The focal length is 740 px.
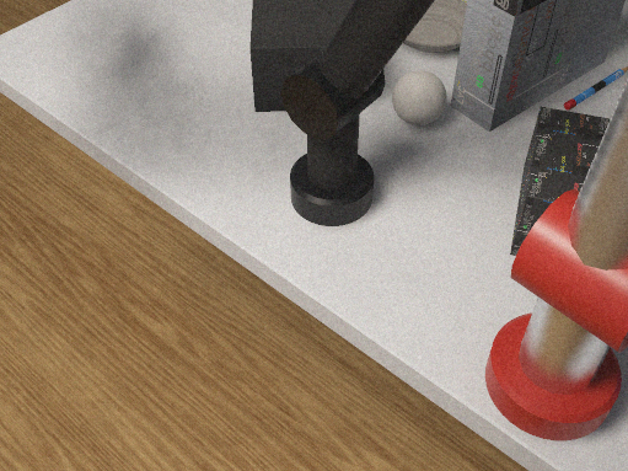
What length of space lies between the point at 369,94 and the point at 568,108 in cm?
30.0

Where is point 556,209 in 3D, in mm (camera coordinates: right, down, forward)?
(150, -16, 457)

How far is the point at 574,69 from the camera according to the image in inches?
32.14

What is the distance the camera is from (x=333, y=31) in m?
0.757

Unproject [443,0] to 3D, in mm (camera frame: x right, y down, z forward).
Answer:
(160, -291, 909)

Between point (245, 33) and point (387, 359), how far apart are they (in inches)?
18.72

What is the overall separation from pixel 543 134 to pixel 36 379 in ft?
4.345

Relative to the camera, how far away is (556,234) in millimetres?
451

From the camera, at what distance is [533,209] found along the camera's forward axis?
61.7cm

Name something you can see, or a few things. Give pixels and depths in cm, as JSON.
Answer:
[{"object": "ball", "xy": [419, 97], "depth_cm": 74.2}, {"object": "pencil", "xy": [594, 89], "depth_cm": 81.0}]

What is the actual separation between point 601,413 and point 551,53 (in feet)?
1.286

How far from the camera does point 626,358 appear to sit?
594mm

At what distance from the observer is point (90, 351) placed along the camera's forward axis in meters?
1.672

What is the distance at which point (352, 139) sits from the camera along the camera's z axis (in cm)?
63.5

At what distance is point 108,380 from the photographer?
1.622 meters
